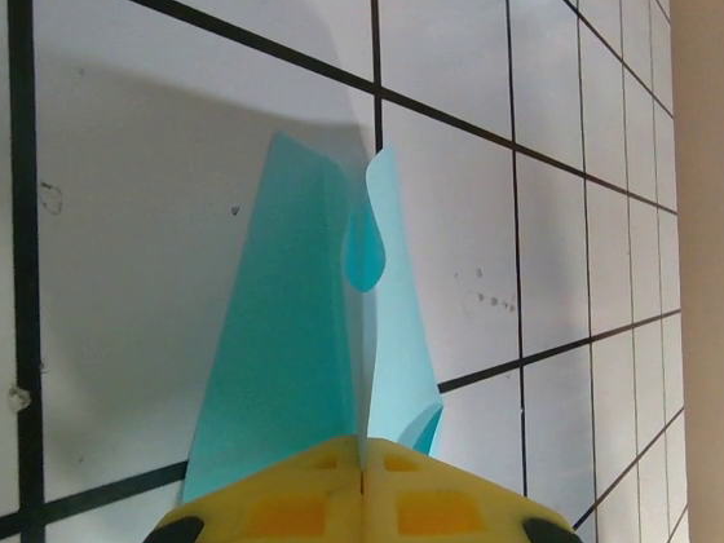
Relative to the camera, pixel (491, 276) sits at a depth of 0.22 metres.
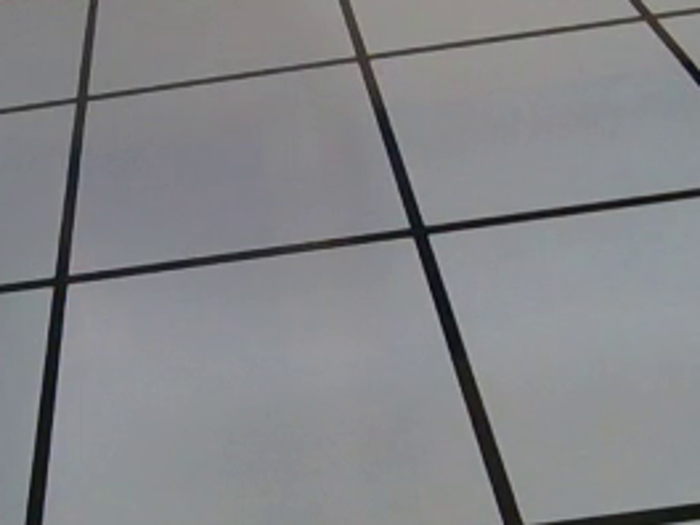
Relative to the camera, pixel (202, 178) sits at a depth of 0.32 metres.
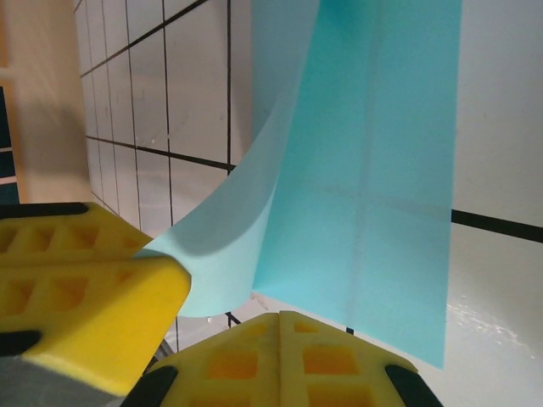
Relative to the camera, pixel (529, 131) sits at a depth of 0.08 metres.
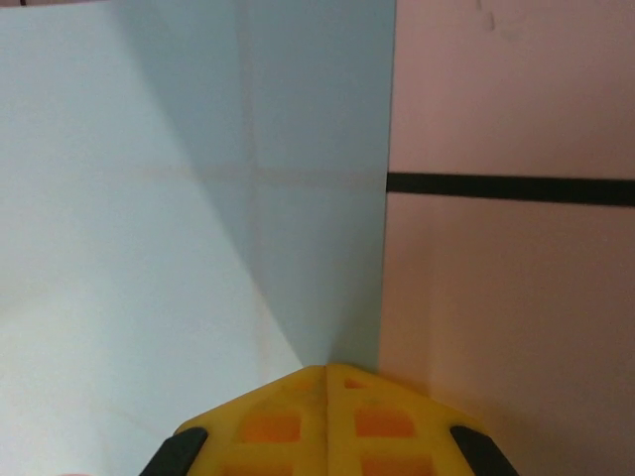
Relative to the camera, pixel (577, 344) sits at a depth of 0.06 metres.
